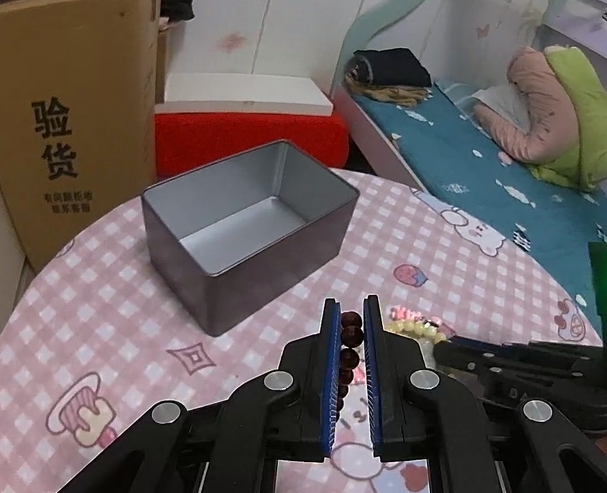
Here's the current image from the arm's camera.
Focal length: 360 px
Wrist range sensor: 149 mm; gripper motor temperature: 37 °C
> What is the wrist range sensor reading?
149 mm.
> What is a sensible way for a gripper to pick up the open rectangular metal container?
Pinch one side wall at the rim.
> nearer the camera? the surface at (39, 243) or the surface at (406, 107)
the surface at (39, 243)
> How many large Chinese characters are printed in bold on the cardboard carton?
There are two large characters on the carton.
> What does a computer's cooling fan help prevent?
It helps prevent the computer's components from overheating.
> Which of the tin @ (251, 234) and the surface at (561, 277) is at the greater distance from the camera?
the surface at (561, 277)
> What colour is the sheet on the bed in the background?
Teal with white patterns.
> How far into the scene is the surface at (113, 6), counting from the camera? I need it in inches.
20 inches
